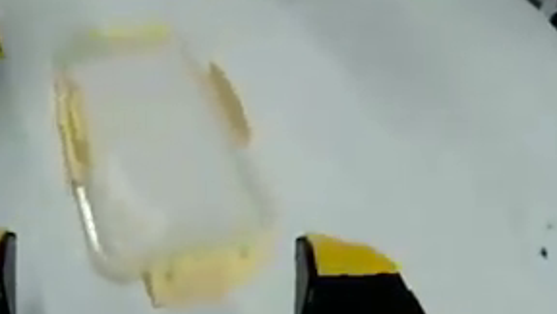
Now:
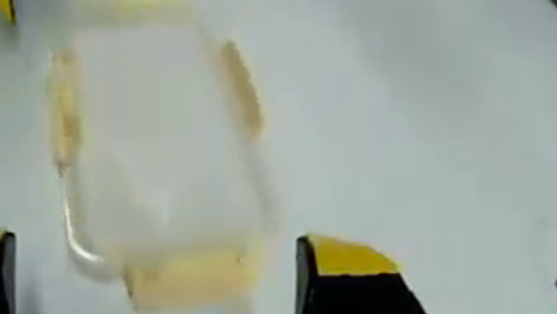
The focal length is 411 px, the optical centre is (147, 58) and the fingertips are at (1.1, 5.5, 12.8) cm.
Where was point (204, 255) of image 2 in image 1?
[212, 253]
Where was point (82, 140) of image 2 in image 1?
[91, 161]
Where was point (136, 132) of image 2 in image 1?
[136, 151]
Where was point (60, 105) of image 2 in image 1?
[70, 131]
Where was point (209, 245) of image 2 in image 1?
[215, 244]
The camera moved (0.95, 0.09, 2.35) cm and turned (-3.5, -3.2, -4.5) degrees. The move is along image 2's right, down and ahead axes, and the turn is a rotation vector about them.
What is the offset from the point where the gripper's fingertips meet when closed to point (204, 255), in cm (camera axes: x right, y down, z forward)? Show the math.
Match in image 1: (212, 253)
Lens distortion: too large to triangulate
Depth ≈ 17.8 cm
Right of the camera ≈ 2.7 cm
Down from the camera ≈ 9.3 cm
From the fingertips = (right, down, depth) − fingertips = (2.7, 9.3, 17.8) − (1.1, 5.5, 12.8) = (1.6, 3.8, 5.0) cm
Would closing now pinch that exact spot? no
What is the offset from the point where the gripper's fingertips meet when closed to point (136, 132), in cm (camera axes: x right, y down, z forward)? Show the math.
Match in image 1: (136, 151)
Lens distortion: small
With the camera's turn undone = (136, 151) rotated by (3.5, 3.2, 4.5) degrees = (153, 125)
Parallax in x = 153 − 136 = 17 px
Pixels from centre = 153 − 147 = 6 px
Depth = (focal length × move right − pixels from centre × move ahead) ÷ parallax = (411 × 0.95 − 6 × 2.35) ÷ 17 = (390.45 − 14.1) ÷ 17 = 376.35 ÷ 17 = 22.1 cm
Right of the camera = (x − centre x) × depth ÷ focal length = (136 − 147) × 22.1 ÷ 411 = -0.6 cm
Down from the camera = (y − centre y) × depth ÷ focal length = (132 − 58) × 22.1 ÷ 411 = 4.0 cm
From the fingertips = (right, down, depth) − fingertips = (-0.6, 4.0, 22.1) − (1.1, 5.5, 12.8) = (-1.7, -1.5, 9.3) cm
Would closing now pinch that exact spot? no
